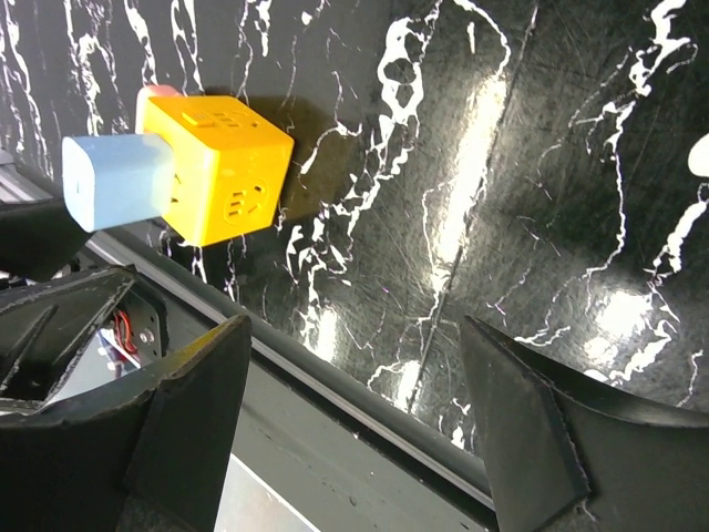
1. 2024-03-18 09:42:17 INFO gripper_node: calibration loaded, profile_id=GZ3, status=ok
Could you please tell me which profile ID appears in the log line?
The profile ID in the log line is GZ3.
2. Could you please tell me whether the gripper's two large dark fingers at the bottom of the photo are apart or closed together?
Apart, with a wide gap
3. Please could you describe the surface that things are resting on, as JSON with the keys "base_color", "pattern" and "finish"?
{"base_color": "black", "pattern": "white marble-like veins", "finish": "glossy"}
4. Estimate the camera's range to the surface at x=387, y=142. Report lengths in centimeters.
21.3 centimeters
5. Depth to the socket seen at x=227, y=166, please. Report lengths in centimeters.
21.4 centimeters
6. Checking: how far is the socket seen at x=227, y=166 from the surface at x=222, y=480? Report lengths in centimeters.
14.7 centimeters
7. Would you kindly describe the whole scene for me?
A yellow cube with socket openings on its faces sits at the upper left, with a pale blue block-shaped piece against it and a bit of pink behind it. They are on a shiny black surface with white veins and bright reflections. Dark gripper fingers reach in from the bottom, and some red wires show inside a dark mechanical part at the left.
